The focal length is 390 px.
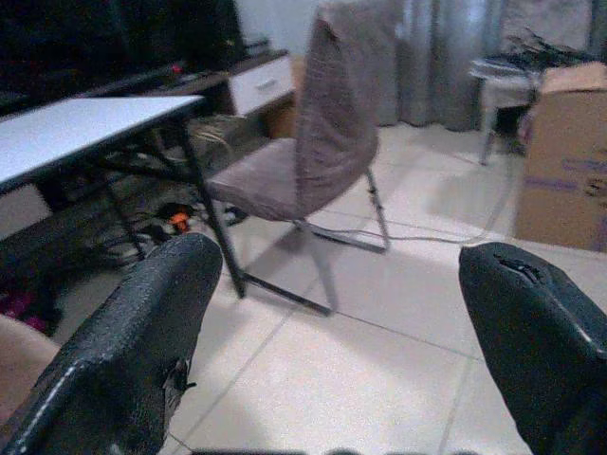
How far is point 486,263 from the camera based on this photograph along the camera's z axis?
0.090 m

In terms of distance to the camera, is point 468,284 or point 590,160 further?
point 590,160

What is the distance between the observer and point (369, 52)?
872 millimetres

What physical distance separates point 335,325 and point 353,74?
27.95 inches

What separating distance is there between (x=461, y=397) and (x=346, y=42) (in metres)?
0.850

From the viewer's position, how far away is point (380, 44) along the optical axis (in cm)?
89.7

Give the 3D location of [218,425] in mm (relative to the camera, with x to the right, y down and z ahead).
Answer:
(-225, 498, 975)

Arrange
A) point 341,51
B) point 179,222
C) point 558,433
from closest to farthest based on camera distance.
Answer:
point 558,433
point 341,51
point 179,222

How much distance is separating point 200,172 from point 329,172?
36.5 centimetres

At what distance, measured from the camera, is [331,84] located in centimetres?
83.6

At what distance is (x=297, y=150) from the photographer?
920mm

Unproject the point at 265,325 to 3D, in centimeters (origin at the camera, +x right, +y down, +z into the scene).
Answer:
(-13.4, 30.9, 122.2)

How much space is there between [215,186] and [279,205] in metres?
0.261

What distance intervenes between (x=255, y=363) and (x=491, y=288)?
110.7 centimetres

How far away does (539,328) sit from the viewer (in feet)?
0.228

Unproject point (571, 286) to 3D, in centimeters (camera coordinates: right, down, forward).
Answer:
(5.2, 1.2, 7.7)

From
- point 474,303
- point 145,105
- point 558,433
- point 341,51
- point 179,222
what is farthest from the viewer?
point 179,222

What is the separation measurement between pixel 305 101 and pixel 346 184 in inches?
11.81

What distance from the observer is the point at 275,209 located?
3.397 feet

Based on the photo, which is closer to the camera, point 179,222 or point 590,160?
point 590,160

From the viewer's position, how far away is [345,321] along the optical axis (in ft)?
3.856

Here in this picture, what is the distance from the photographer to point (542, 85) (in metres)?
1.148

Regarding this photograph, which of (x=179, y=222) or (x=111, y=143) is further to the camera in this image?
(x=179, y=222)
